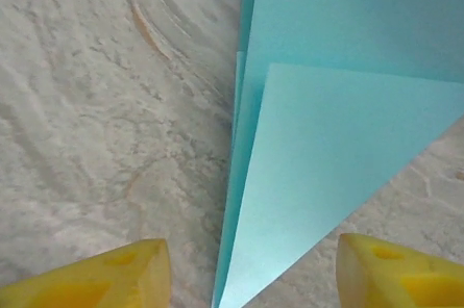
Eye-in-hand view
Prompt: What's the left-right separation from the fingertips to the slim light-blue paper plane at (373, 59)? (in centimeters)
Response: right by 4.1 cm

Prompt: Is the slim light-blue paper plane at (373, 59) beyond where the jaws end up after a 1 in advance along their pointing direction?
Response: yes

